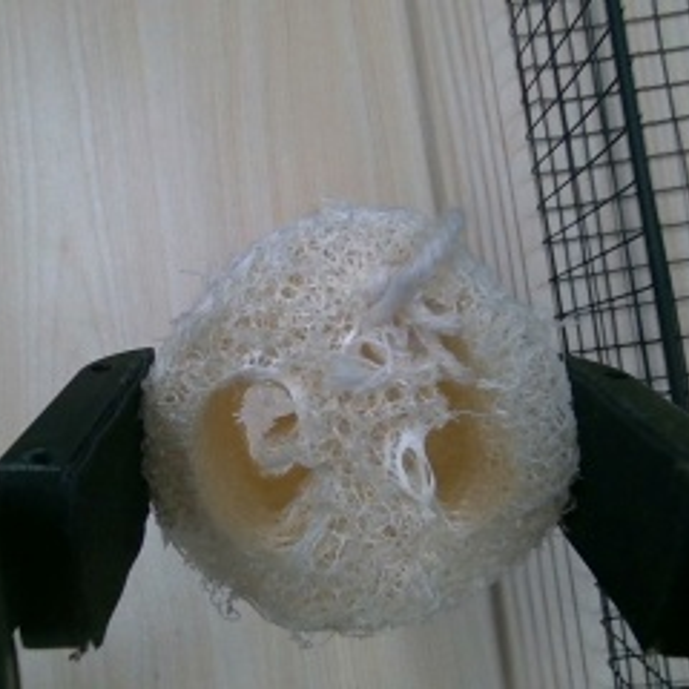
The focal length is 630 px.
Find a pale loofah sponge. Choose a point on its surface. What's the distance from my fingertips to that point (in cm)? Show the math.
Where the fingertips would meet: pixel (335, 380), depth ~ 11.2 cm
Pale loofah sponge: pixel (360, 452), depth ~ 7.2 cm
Forward = object depth - fingertip depth = 7.2 - 11.2 = -4.0 cm
Right of the fingertips ~ 0.0 cm
Down from the fingertips ~ 0.6 cm
Distance = sqrt(forward**2 + right**2 + down**2) = sqrt((-4.0)**2 + 0.0**2 + 0.6**2) = 4.0 cm
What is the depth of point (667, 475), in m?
0.066
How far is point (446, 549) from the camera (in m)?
0.073
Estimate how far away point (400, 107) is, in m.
0.233
